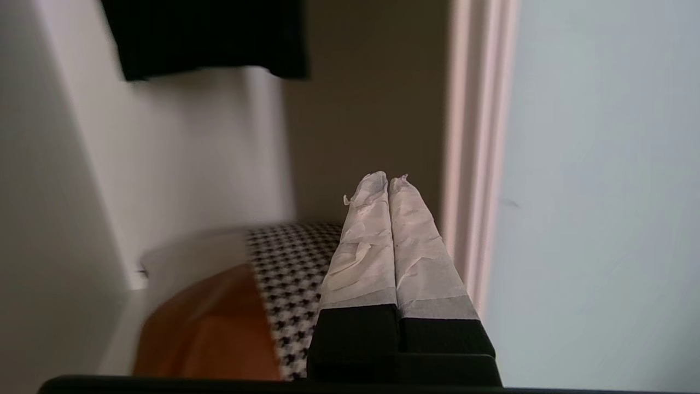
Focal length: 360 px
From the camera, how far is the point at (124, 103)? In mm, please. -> 624 millimetres.
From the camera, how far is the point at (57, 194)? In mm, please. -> 476 millimetres.
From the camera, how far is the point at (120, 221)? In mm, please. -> 658 millimetres.
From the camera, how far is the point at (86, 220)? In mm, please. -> 548 millimetres.
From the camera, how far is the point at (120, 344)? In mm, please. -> 580 millimetres.
